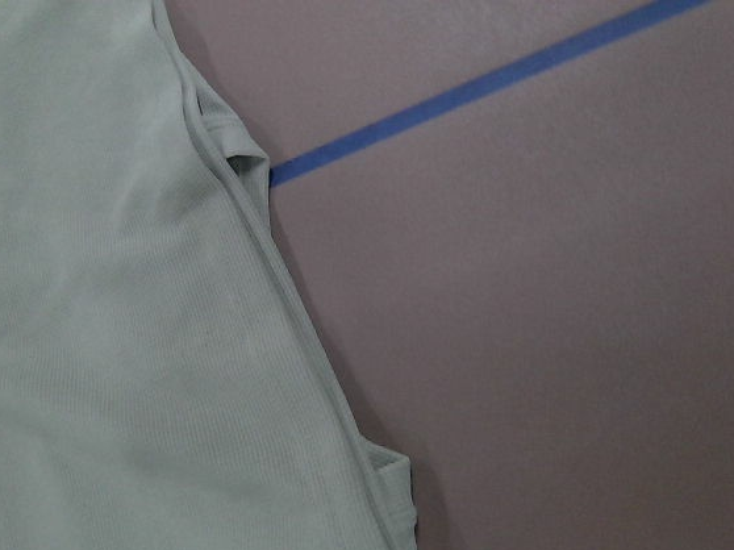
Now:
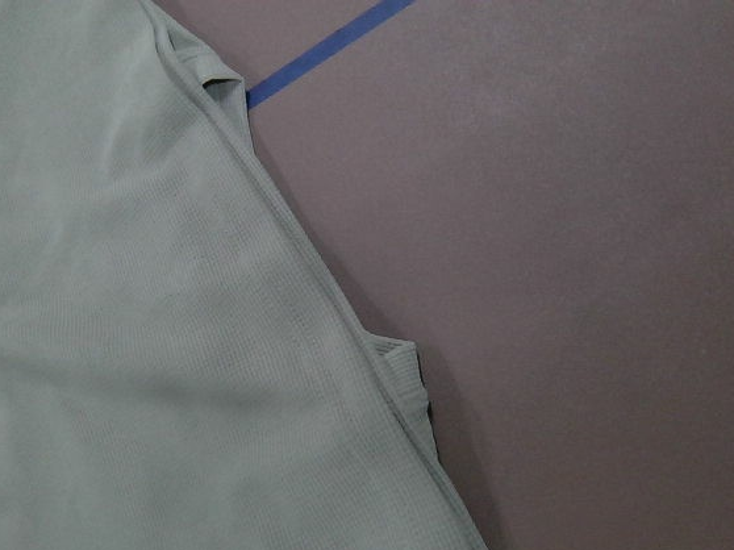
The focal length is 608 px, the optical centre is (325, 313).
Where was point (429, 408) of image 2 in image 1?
[416, 525]
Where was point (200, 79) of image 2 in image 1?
[225, 153]
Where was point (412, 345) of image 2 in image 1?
[407, 461]
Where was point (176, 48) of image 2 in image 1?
[204, 112]
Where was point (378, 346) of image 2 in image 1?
[373, 457]
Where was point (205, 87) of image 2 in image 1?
[229, 161]
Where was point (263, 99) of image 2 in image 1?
[286, 180]
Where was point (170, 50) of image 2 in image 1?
[197, 115]
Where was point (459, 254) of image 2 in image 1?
[463, 378]
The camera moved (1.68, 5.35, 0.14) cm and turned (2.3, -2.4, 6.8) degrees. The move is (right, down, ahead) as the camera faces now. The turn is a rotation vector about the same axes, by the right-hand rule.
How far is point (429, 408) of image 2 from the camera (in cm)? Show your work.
Match in image 1: (416, 525)
Lens distortion: small
Without the rotation = (416, 525) rotated by (-2.3, 2.4, -6.8) degrees = (470, 540)
Shift in y = 540 − 408 = 132 px
Pixels from centre = 540 − 313 = 227 px
Depth = (focal length × move down − pixels from centre × move ahead) / shift = (608 × 5.35 − 227 × 0.14) / 132 = (3252.8 − 31.78) / 132 = 3221.02 / 132 = 24.4 cm
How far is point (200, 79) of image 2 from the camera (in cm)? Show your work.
Match in image 1: (225, 153)
Lens distortion: small
Without the rotation = (225, 153) rotated by (-2.3, 2.4, -6.8) degrees = (235, 191)
Shift in y = 191 − 79 = 112 px
Pixels from centre = 191 − 313 = -122 px
Depth = (focal length × move down − pixels from centre × move ahead) / shift = (608 × 5.35 − (-122) × 0.14) / 112 = (3252.8 − (-17.08)) / 112 = 3269.88 / 112 = 29.2 cm
